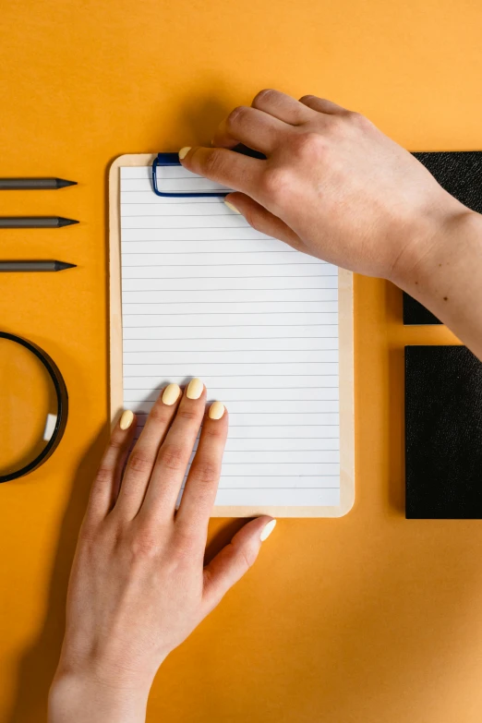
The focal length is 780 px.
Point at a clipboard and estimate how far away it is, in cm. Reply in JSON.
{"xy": [342, 358], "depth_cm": 47.8}
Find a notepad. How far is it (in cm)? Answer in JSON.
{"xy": [234, 338], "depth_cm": 47.7}
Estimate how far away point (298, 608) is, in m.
0.49
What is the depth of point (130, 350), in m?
0.48
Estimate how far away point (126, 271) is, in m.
0.48
